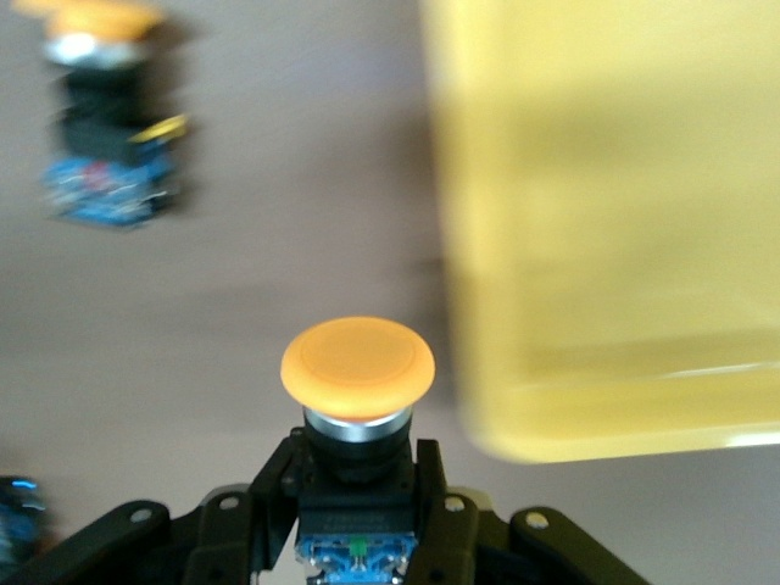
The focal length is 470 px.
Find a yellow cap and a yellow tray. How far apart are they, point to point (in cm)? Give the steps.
Yellow cap: at (354, 368), depth ≈ 12.0 cm
Yellow tray: at (607, 133), depth ≈ 19.1 cm
Difference in the image plane ≈ 12.9 cm
Depth difference = 19.1 − 12.0 = 7.1 cm
Distance = √(difference in the image plane² + depth difference²) = √(12.9² + 7.1²) = 14.7 cm
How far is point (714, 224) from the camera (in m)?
0.21
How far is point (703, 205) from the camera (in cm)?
20.3
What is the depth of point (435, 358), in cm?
24.1
